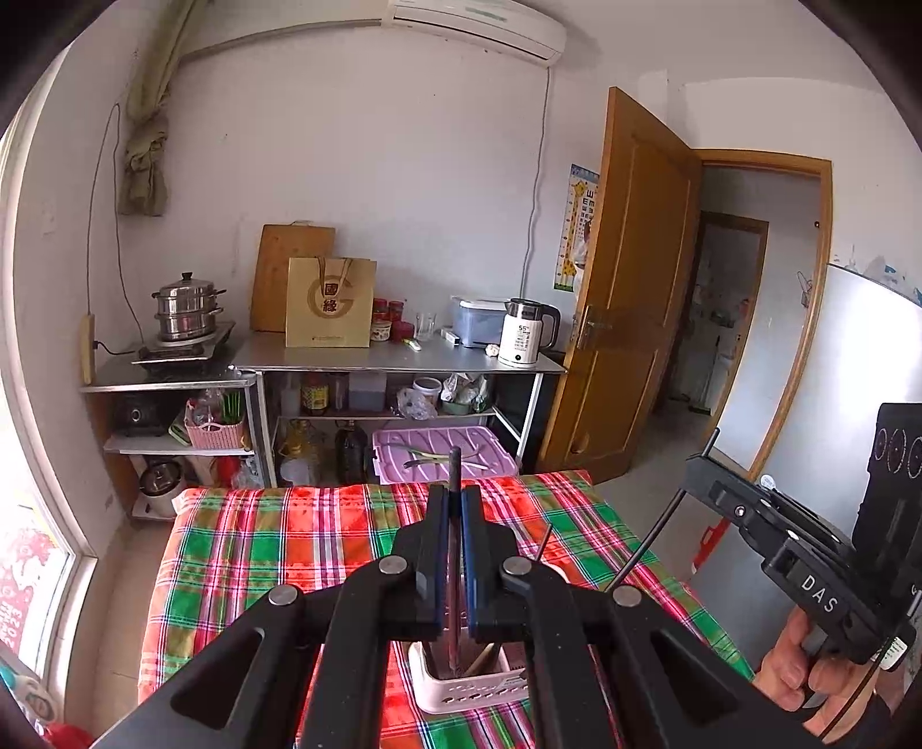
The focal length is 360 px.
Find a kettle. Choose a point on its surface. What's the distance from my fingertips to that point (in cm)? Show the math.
Where the fingertips would meet: pixel (456, 495), depth ≈ 13.1 cm
Kettle: pixel (523, 326), depth ≈ 121.9 cm
Ahead = object depth - fingertip depth = 121.9 - 13.1 = 108.8 cm
Right of the fingertips ≈ 23.6 cm
Down from the fingertips ≈ -30.6 cm
Straight-line distance = √(ahead² + right² + down²) = √(108.8² + 23.6² + (-30.6)²) = 115.5 cm
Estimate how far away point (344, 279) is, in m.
1.116
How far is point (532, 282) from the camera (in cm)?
164.3
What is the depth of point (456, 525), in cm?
10.8
